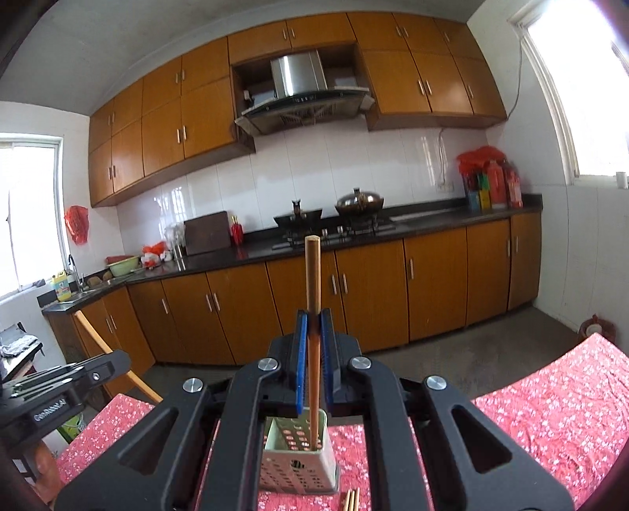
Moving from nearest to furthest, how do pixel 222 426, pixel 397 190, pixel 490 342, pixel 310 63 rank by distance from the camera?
pixel 222 426, pixel 490 342, pixel 310 63, pixel 397 190

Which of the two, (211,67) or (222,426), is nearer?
(222,426)

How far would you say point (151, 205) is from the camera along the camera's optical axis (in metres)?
1.844

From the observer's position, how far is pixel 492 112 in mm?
1196

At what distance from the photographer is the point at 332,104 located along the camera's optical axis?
4.321 feet

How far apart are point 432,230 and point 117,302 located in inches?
81.93

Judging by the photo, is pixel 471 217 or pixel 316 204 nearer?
pixel 471 217

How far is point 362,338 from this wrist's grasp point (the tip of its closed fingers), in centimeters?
135.5

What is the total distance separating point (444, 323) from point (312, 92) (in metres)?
1.610

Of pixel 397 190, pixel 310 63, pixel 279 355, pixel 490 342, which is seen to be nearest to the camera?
pixel 279 355

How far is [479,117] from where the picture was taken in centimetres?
124.7

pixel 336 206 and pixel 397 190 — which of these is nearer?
pixel 336 206

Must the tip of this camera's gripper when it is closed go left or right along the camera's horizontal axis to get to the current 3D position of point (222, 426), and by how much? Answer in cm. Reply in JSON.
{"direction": "left", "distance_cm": 2.5}

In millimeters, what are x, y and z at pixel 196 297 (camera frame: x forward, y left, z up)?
(1356, 722, -260)

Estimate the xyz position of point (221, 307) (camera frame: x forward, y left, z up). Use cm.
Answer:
(136.0, 55.8, -31.5)

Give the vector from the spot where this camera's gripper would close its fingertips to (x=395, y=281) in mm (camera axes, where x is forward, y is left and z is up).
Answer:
(1152, -447, -107)

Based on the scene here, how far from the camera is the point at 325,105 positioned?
131.9 cm

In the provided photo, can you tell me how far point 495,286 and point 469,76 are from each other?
60.65 inches

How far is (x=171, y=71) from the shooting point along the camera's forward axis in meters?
1.233

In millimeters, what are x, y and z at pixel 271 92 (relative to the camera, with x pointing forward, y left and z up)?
(1592, 336, 1297)

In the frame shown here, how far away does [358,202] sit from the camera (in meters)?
1.386

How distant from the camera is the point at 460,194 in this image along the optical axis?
5.544ft

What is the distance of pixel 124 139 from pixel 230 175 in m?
1.026

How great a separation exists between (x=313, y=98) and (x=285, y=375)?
1.487 meters

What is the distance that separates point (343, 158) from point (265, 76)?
935 mm

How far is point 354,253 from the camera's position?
1.258m

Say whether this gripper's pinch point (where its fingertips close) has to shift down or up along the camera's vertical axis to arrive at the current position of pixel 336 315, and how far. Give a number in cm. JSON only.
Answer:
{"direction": "down", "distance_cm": 29.9}
